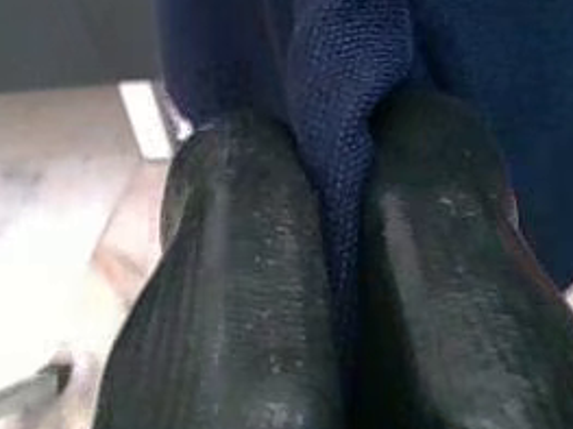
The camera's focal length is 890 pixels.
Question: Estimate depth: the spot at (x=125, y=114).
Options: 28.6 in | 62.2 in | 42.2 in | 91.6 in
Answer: 42.2 in

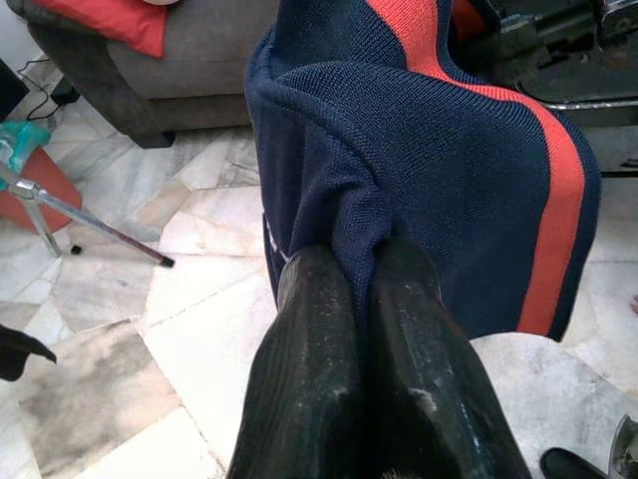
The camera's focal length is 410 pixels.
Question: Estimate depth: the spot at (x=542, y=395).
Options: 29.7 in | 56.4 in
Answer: 29.7 in

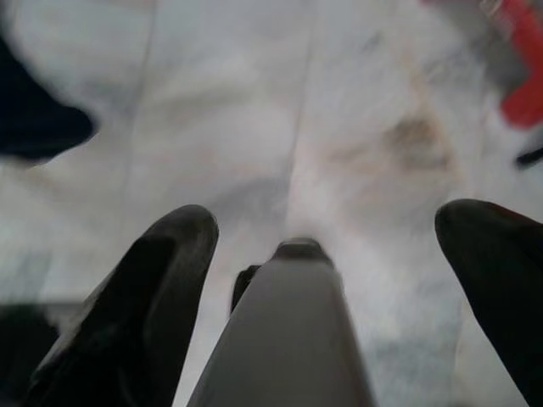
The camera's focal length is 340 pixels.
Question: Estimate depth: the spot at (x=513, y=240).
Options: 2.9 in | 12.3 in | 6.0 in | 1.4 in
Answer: 2.9 in

